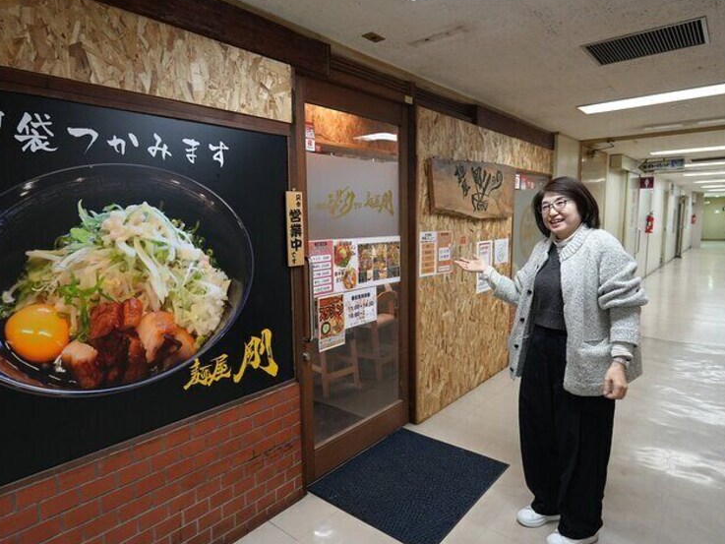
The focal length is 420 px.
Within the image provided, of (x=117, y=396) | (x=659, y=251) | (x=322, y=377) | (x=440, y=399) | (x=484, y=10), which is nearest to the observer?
(x=117, y=396)

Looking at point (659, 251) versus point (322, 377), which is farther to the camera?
point (659, 251)

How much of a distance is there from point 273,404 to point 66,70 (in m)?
1.74

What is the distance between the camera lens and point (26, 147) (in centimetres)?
142

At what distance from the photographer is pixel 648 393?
13.1 ft

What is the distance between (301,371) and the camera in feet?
8.04

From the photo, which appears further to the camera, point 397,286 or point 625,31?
point 397,286

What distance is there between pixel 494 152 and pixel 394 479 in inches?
119

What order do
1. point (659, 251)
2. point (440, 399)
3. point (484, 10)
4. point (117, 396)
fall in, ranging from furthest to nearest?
point (659, 251), point (440, 399), point (484, 10), point (117, 396)

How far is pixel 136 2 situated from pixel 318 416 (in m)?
2.45

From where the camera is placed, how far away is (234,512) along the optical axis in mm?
2156

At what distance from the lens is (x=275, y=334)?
2291 millimetres

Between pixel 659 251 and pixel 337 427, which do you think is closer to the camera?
pixel 337 427

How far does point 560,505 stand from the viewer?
2142mm

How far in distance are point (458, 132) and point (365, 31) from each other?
1.44 m

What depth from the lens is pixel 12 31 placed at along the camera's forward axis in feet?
4.48

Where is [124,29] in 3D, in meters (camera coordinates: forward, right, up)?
(1.62, -0.92, 0.94)

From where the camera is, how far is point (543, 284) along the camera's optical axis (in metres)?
2.10

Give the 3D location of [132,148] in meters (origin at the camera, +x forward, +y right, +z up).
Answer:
(1.68, -0.92, 0.50)

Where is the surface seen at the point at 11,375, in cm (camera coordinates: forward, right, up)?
(144, -121, -36)

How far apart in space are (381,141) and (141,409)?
88.3 inches

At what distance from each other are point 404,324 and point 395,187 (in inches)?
41.5

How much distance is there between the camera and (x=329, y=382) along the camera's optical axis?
292cm
